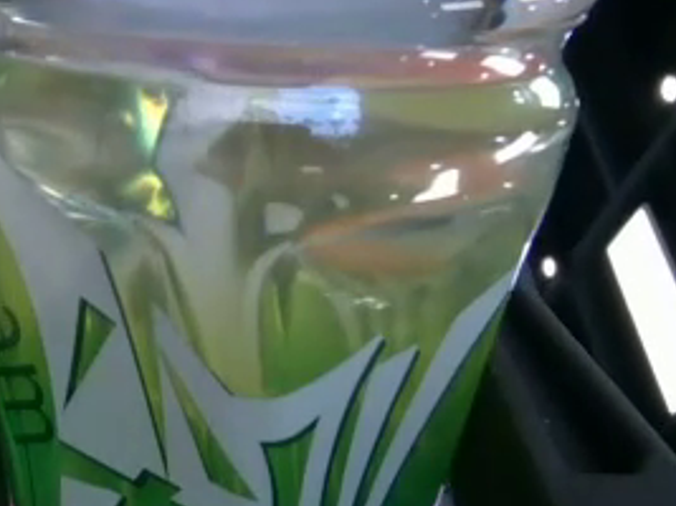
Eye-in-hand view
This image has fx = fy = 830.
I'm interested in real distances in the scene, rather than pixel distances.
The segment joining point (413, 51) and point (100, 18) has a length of 2.8 centimeters.
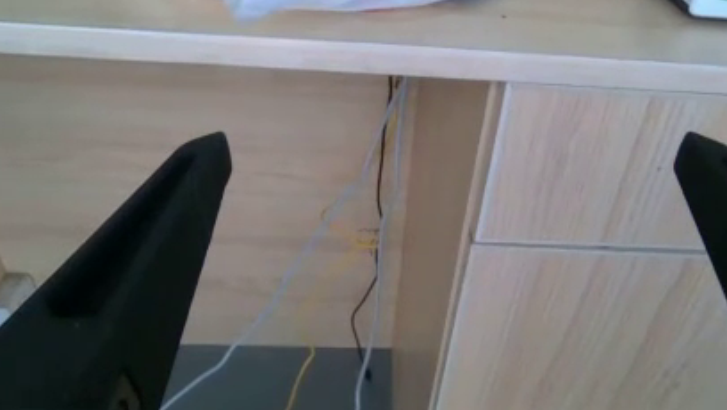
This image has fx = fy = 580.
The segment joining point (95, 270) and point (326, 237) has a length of 95.9 centimeters.
